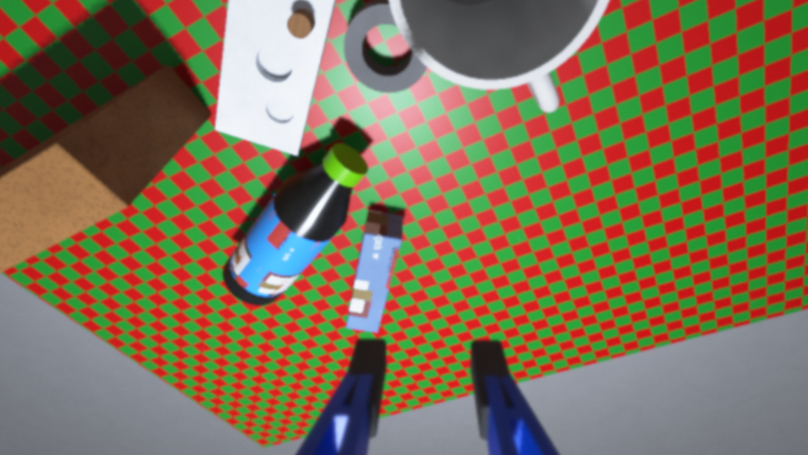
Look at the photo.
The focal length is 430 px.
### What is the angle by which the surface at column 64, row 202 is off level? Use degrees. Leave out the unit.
0

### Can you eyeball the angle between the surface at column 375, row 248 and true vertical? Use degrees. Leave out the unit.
90

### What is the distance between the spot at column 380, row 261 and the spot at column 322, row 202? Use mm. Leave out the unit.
82

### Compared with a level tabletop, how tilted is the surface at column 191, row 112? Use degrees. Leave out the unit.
90

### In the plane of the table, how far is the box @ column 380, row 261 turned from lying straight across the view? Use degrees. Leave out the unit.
79

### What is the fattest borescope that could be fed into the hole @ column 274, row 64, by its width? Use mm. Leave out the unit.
24

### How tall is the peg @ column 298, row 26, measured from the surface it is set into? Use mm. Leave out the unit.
14

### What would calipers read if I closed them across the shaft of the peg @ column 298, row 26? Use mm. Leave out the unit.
14

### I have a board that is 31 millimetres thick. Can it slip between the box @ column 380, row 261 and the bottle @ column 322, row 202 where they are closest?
no

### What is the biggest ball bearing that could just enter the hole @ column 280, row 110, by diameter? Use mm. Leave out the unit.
20

